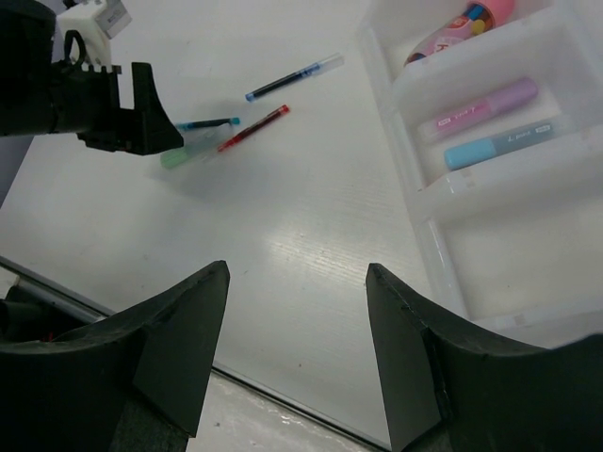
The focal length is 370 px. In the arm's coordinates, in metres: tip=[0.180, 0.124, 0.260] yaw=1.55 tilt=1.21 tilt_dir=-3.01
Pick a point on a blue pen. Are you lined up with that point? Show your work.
Blue pen: at (334, 61)
Going straight down, the gripper lands at: (402, 313)
Error right in the image ≈ -0.064 m
Error up in the image ≈ 0.323 m
Image right, in the arm's axes = (cos(yaw), sin(yaw)) = (cos(1.55), sin(1.55)) = (0.021, 1.000)
Image up, in the arm's axes = (-sin(yaw), cos(yaw)) = (-1.000, 0.021)
Move = error right · image right + error up · image up = -0.064 · (0.021, 1.000) + 0.323 · (-1.000, 0.021) = (-0.324, -0.057) m
New position = tip + move = (0.180, 0.124) + (-0.324, -0.057) = (-0.144, 0.067) m
Length of the move = √((-0.324)² + (-0.057)²) = 0.329 m
Lined up (within 0.02 m)? 0.329 ≥ 0.02, so no
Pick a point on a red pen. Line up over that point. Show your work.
Red pen: at (284, 110)
Going straight down, the gripper lands at: (402, 313)
Error right in the image ≈ -0.135 m
Error up in the image ≈ 0.264 m
Image right, in the arm's axes = (cos(yaw), sin(yaw)) = (cos(1.55), sin(1.55)) = (0.021, 1.000)
Image up, in the arm's axes = (-sin(yaw), cos(yaw)) = (-1.000, 0.021)
Move = error right · image right + error up · image up = -0.135 · (0.021, 1.000) + 0.264 · (-1.000, 0.021) = (-0.267, -0.129) m
New position = tip + move = (0.180, 0.124) + (-0.267, -0.129) = (-0.087, -0.005) m
Length of the move = √((-0.267)² + (-0.129)²) = 0.297 m
Lined up to begin with (within 0.02 m)? 0.297 ≥ 0.02, so no
